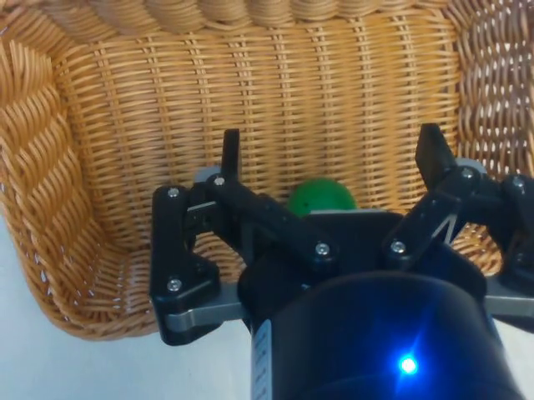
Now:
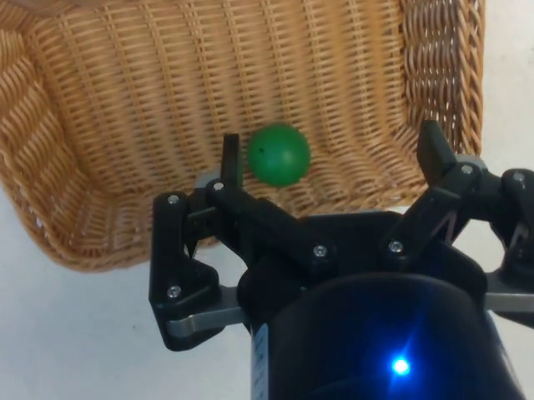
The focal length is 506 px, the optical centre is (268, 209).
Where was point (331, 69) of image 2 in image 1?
[382, 124]
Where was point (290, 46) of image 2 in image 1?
[342, 96]
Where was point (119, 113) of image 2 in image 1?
[148, 157]
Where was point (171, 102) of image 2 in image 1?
[208, 147]
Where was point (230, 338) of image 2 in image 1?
out of view
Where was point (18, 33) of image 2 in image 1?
[48, 58]
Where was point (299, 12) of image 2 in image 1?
[355, 62]
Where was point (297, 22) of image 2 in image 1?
[352, 71]
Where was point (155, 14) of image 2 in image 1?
[202, 51]
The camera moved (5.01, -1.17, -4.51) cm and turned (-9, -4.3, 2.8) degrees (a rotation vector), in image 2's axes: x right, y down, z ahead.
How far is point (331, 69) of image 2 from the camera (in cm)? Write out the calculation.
Match in image 1: (382, 124)
Lens distortion: small
Corrected for the turn = (382, 124) rotated by (9, 4.3, -2.8) degrees = (422, 30)
Disparity in x = 422 − 331 = 91 px
Pixels from centre = 422 − 268 = 154 px
Depth = (focal length × move right − pixels from centre × move ahead) / disparity = (506 × 5.01 − 154 × (-4.51)) / 91 = (2535.06 − (-694.54)) / 91 = 3229.6 / 91 = 35.5 cm
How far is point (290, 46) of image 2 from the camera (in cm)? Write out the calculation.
Match in image 1: (342, 96)
Lens distortion: small
Corrected for the turn = (342, 96) rotated by (9, 4.3, -2.8) degrees = (378, 2)
Disparity in x = 378 − 290 = 88 px
Pixels from centre = 378 − 268 = 110 px
Depth = (focal length × move right − pixels from centre × move ahead) / disparity = (506 × 5.01 − 110 × (-4.51)) / 88 = (2535.06 − (-496.1)) / 88 = 3031.16 / 88 = 34.4 cm
